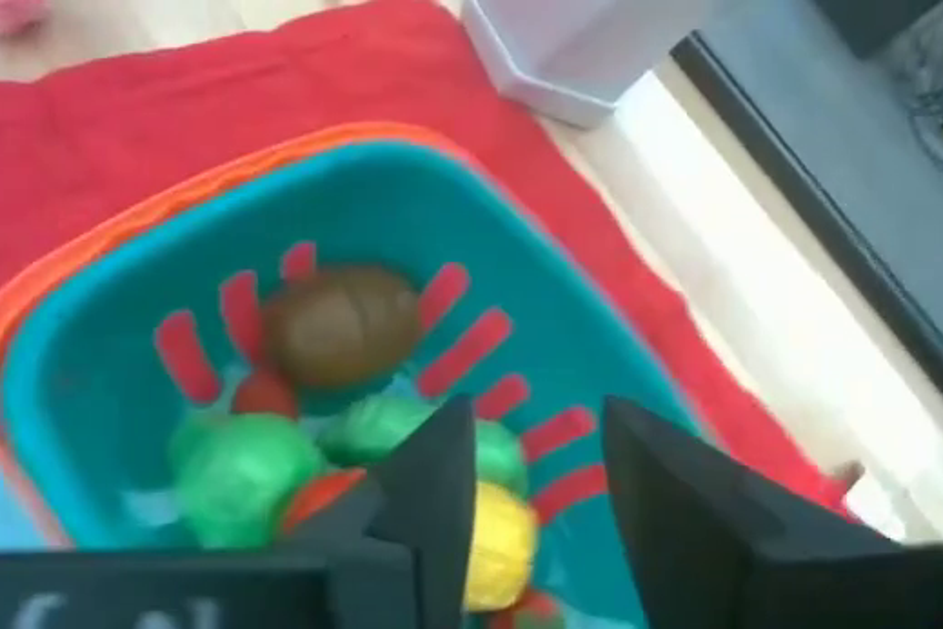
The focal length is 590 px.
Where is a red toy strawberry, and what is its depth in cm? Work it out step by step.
Pixel: (527, 626)
Opposite edges: (487, 621), (564, 621)
Span in the image = 564 − 487 = 77 px
Real span ≈ 3.3 cm
Depth = focal length × real span / span in the image = 590 × 3.3 / 77 = 25.3 cm
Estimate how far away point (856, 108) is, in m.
2.456
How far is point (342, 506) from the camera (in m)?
0.064
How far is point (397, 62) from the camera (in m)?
0.344
